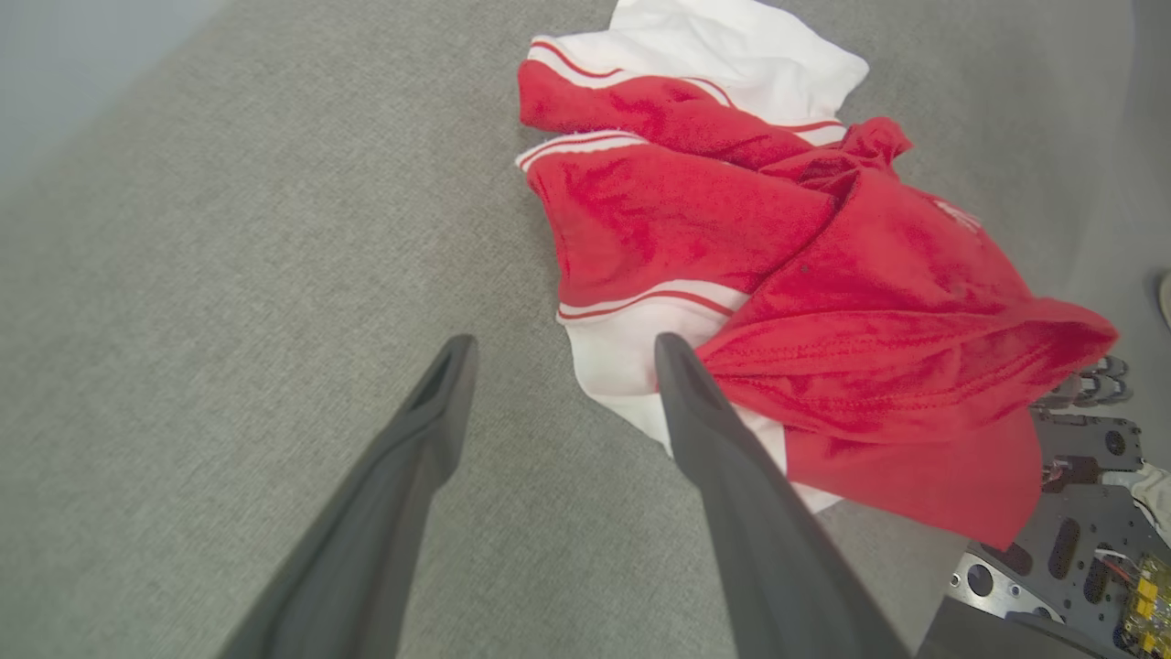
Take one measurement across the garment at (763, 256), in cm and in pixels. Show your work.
Physical size: about 24.5 cm
Edges: (519, 101), (1033, 427)
Apparent size = sqrt((1033 - 519)^2 + (427 - 101)^2) = 609 px
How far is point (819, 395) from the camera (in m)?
0.164
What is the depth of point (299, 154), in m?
0.215
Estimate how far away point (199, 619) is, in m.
0.158
